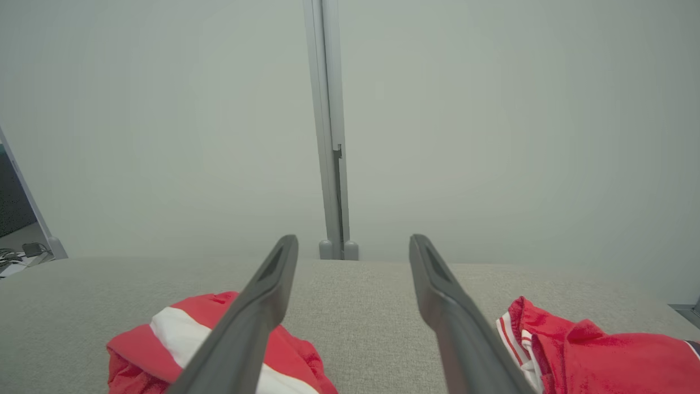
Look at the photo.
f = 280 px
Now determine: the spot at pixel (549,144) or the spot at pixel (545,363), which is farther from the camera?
spot at pixel (549,144)
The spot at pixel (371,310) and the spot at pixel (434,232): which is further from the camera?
spot at pixel (434,232)
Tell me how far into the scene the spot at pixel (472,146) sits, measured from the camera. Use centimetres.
65.3
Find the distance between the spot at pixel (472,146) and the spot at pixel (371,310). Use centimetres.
48.6
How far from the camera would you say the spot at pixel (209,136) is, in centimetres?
73.2
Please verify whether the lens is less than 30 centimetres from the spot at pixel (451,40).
No
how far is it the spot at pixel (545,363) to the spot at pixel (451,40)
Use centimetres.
59.0
